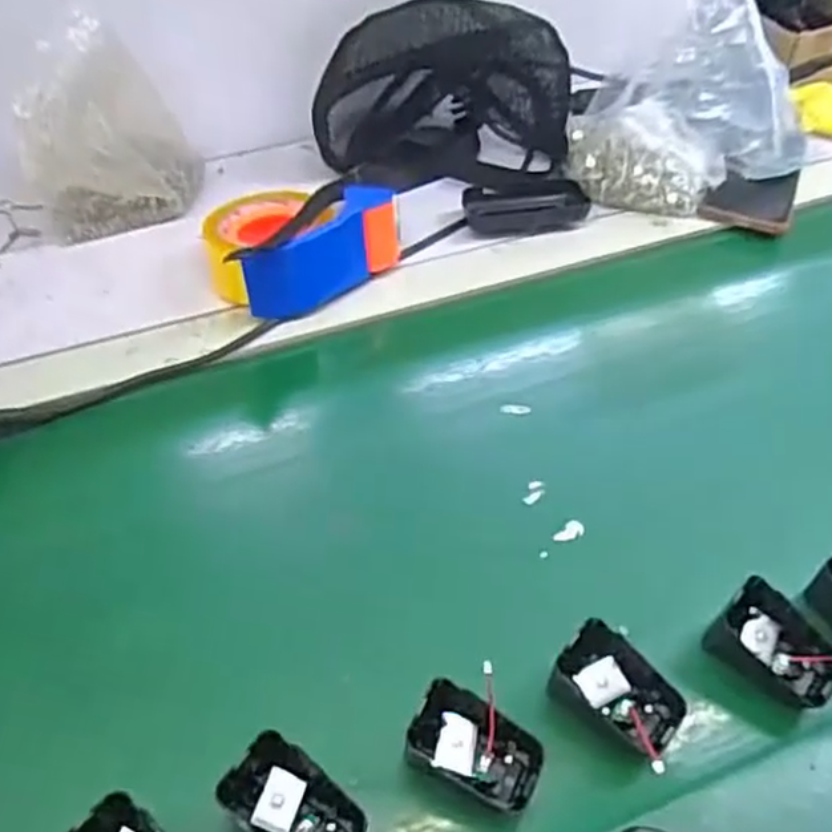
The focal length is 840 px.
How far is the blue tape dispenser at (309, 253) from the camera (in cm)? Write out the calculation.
Edge pixels: (245, 295), (396, 208)
Actual span ≈ 14.2 cm
Apparent span = √((396 - 245)² + (295 - 208)²) = 174 px
Depth = focal length · actual span / apparent span = 840 · 14.2 / 174 = 68.6 cm
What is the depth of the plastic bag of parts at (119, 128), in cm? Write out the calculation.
Edge pixels: (69, 24), (187, 212)
Actual span ≈ 18.8 cm
Apparent span = √((187 - 69)² + (212 - 24)²) = 222 px
Depth = focal length · actual span / apparent span = 840 · 18.8 / 222 = 71.1 cm
